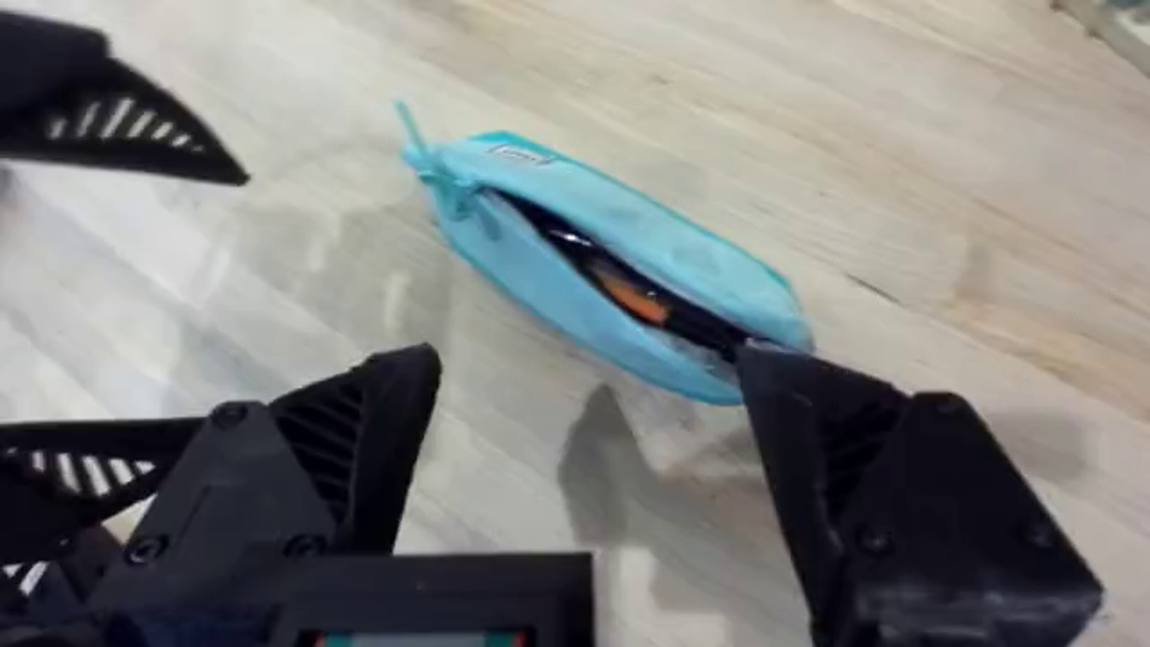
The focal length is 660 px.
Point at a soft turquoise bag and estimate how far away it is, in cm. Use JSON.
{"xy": [489, 171], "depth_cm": 30.3}
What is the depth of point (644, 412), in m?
0.366
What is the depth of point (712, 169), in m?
0.381
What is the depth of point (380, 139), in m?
0.444
